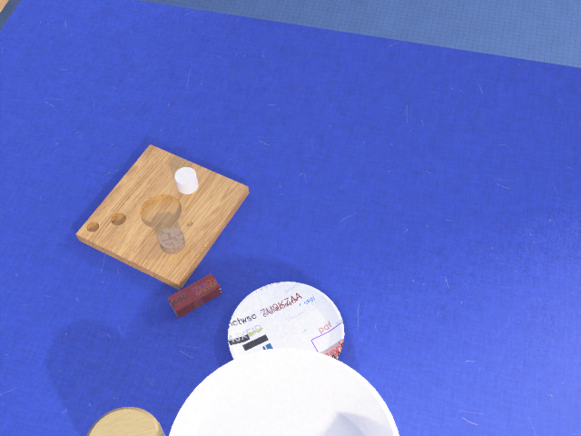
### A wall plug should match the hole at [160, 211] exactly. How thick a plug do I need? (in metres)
0.052

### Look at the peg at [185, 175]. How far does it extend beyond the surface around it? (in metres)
0.021

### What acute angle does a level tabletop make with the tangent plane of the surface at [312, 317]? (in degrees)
0

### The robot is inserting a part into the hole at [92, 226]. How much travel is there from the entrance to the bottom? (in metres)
0.006

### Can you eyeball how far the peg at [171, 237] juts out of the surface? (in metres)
0.014

